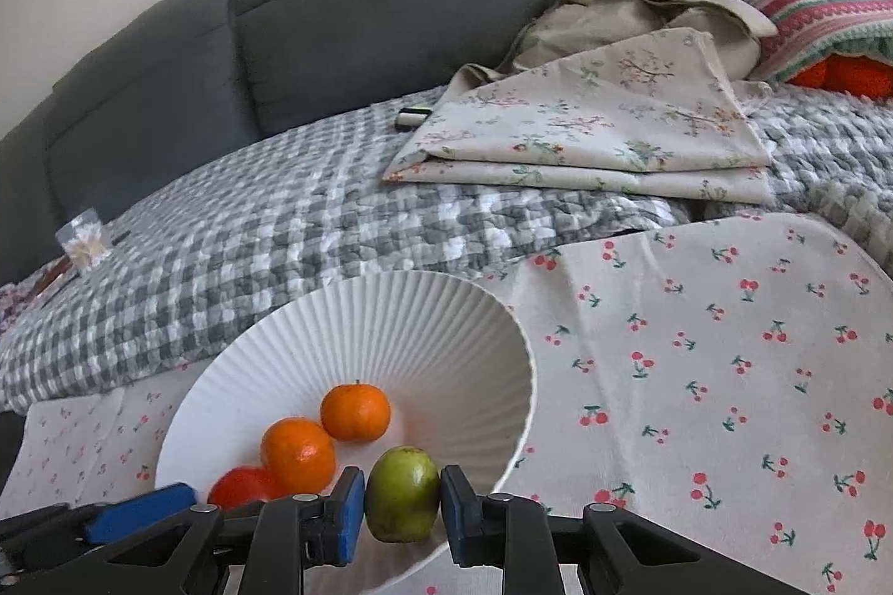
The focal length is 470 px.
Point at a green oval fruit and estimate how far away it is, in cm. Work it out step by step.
Pixel: (403, 484)
Opposite edges: (401, 446), (401, 542)
Apparent span = 542 - 446 = 96 px
Actual span ≈ 2.8 cm
Distance from the camera = focal length · actual span / apparent span = 470 · 2.8 / 96 = 13.7 cm
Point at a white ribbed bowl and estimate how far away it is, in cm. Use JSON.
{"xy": [451, 359], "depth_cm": 24.5}
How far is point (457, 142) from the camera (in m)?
0.324
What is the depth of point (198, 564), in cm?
6.9
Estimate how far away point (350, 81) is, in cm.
65.6
